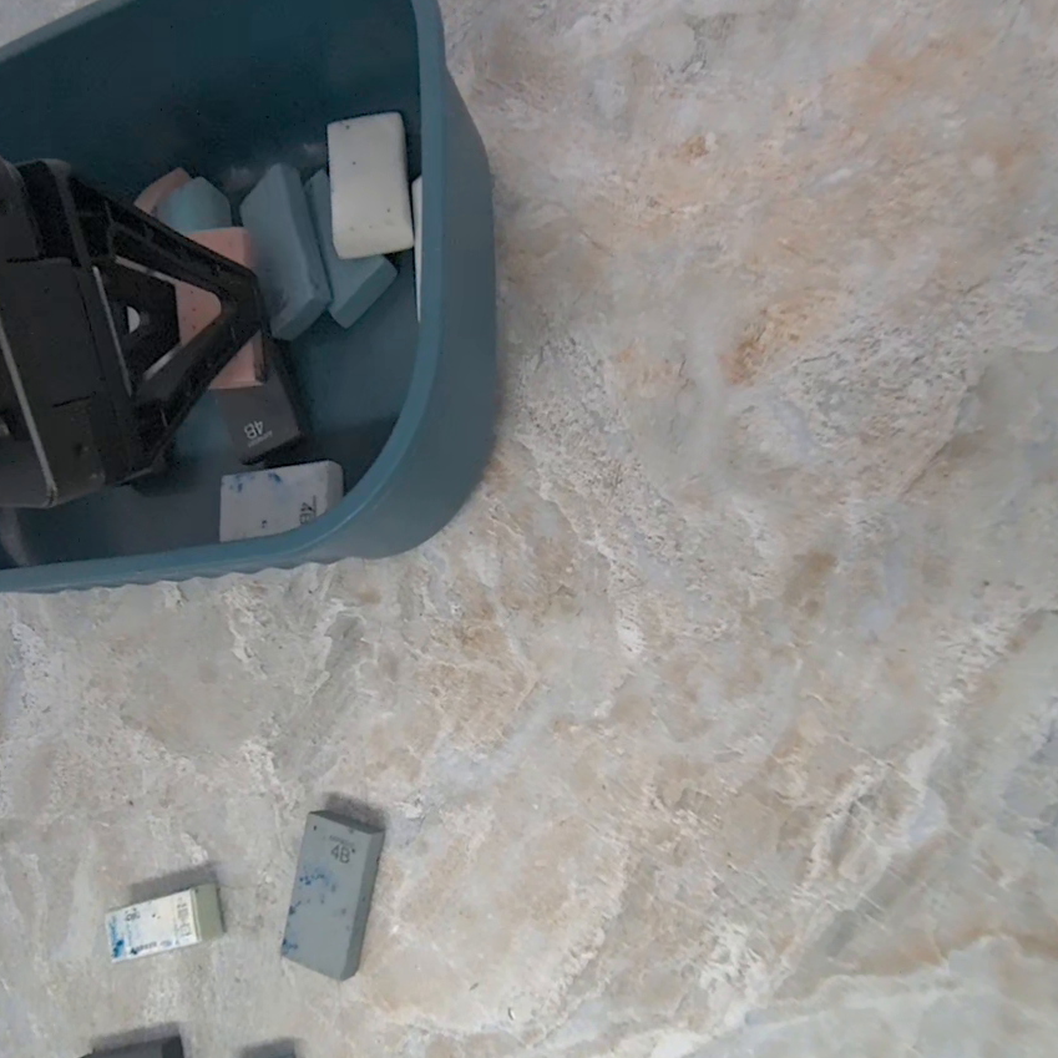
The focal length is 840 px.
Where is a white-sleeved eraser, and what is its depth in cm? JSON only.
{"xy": [365, 143], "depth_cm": 26.9}
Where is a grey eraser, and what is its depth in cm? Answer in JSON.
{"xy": [340, 850], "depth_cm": 26.3}
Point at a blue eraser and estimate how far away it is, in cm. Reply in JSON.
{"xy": [274, 212], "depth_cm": 27.3}
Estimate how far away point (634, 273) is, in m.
0.250
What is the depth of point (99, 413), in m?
0.190
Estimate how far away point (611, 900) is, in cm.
23.9
